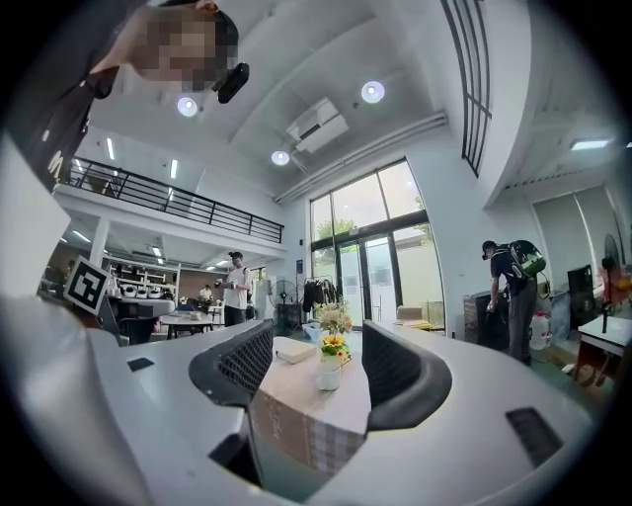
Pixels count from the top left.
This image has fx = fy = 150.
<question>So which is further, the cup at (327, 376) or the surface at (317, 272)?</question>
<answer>The surface at (317, 272).</answer>
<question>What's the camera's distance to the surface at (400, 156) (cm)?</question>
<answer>333 centimeters.</answer>
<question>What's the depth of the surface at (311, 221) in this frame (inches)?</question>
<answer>200 inches.</answer>
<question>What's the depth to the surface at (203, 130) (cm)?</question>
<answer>332 centimeters.</answer>
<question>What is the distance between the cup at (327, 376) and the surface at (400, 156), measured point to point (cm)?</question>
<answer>469 centimeters.</answer>
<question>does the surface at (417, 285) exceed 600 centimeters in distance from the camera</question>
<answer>No.</answer>
